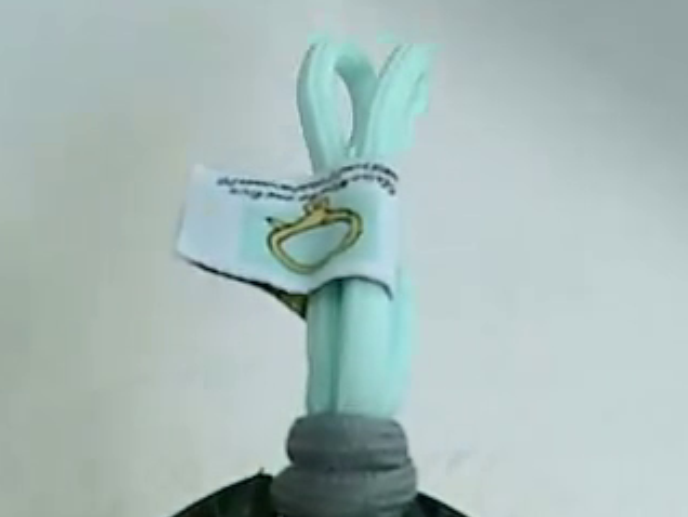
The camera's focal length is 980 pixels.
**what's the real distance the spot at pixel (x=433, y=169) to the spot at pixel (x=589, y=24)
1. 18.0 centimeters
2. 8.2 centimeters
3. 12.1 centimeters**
2.

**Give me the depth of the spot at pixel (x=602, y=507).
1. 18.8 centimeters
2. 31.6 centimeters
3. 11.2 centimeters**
2.

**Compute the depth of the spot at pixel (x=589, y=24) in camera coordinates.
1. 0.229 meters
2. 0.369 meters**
2.

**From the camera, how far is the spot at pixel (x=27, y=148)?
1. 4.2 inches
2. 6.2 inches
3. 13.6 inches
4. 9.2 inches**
3.

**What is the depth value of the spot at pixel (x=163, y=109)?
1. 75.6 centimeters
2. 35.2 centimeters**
2.

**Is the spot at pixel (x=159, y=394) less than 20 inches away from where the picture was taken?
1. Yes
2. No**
1.

